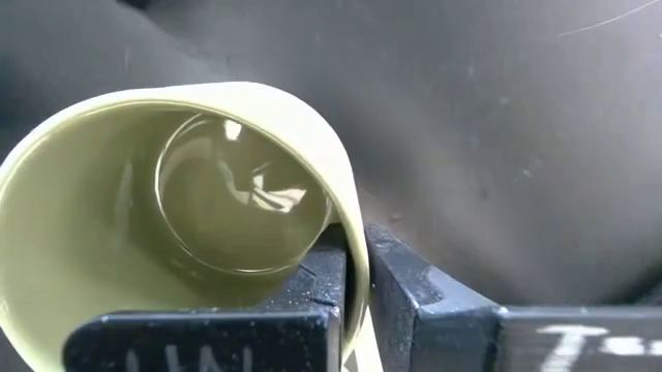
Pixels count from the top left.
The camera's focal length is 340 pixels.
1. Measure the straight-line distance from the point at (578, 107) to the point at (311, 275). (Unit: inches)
Around 8.2 in, point to point.
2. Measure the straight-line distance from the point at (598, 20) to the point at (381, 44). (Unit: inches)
Around 4.9 in, point to point.
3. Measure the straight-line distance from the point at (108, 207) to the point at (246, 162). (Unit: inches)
Around 2.1 in, point to point.
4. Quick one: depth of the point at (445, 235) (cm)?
Around 21.2 cm.
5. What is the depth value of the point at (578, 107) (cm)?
Maybe 19.8 cm.
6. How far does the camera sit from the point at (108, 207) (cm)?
Somewhere near 12.4 cm.
